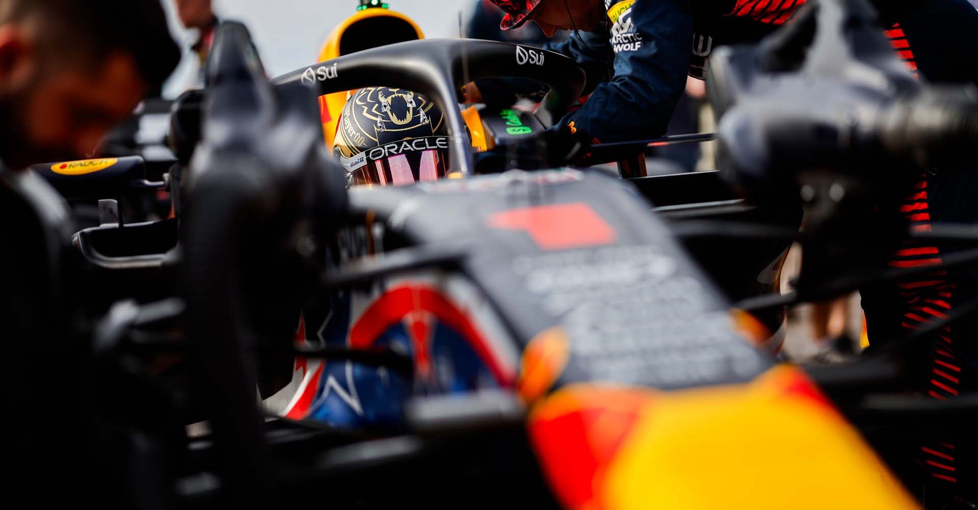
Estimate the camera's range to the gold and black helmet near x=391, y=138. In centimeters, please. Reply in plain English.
The distance between the lens and the gold and black helmet near x=391, y=138 is 304cm.
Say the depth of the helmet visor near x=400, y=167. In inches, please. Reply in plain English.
The z-distance from the camera to the helmet visor near x=400, y=167 is 117in.
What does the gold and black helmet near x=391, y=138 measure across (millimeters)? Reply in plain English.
Measured across, the gold and black helmet near x=391, y=138 comes to 252mm.
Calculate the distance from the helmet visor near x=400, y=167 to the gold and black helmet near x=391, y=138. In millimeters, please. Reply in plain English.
The distance of the helmet visor near x=400, y=167 from the gold and black helmet near x=391, y=138 is about 100mm.
